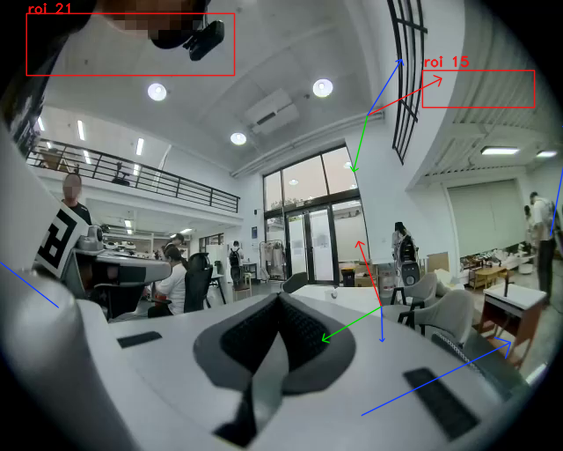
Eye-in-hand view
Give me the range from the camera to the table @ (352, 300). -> 0.8 metres
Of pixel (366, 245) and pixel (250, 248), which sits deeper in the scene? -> pixel (250, 248)
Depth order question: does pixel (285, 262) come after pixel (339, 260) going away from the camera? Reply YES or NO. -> YES
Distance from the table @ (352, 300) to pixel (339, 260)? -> 3.0 metres
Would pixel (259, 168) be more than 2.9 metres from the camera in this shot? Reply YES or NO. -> YES
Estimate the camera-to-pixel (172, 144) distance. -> 3.2 metres
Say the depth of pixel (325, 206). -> 3.9 metres
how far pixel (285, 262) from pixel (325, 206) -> 2.2 metres
